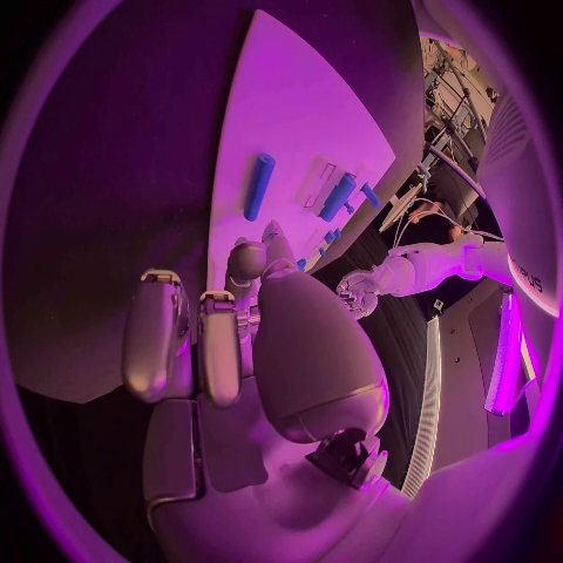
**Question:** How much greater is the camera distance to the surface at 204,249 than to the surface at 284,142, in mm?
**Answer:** 42mm

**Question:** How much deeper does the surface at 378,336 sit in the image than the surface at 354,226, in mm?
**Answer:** 803mm

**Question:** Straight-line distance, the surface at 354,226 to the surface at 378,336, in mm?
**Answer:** 1236mm

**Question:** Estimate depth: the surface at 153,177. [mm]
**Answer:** 75mm

